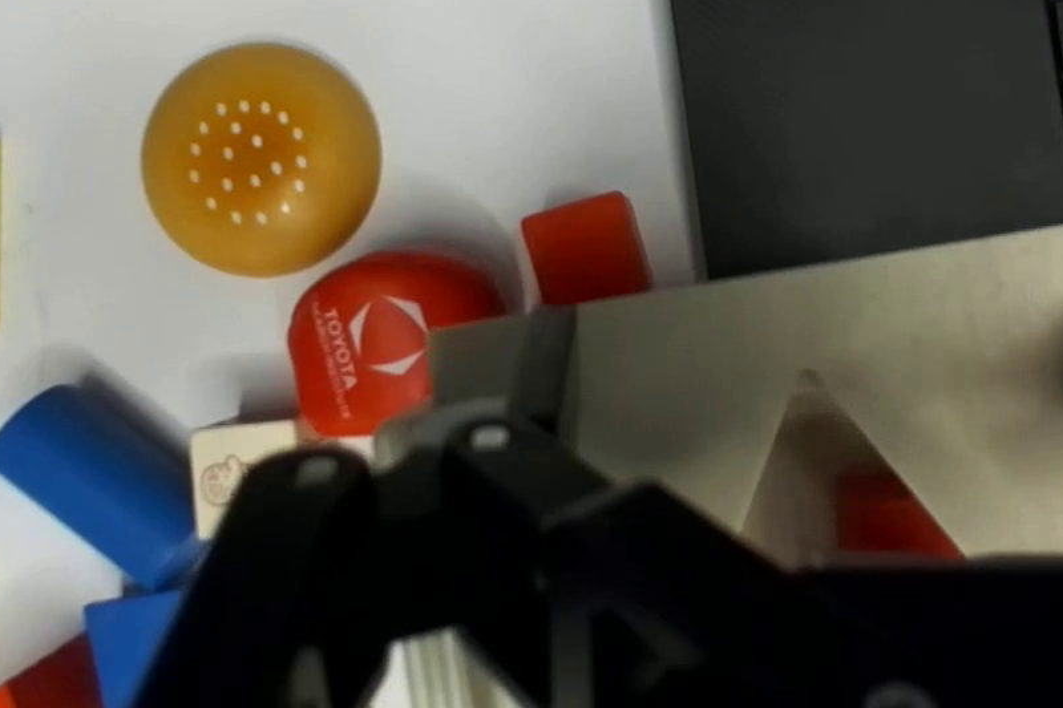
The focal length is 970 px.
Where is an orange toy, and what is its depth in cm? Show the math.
Pixel: (258, 134)
Edge pixels: (141, 160), (380, 160)
Size in pixels = 380 - 141 = 239 px
Physical size ~ 6.8 cm
Distance from the camera = focal length * physical size / size in pixels = 970 * 6.8 / 239 = 27.6 cm
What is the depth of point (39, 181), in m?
0.301
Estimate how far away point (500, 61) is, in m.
0.296
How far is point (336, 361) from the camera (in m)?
0.252
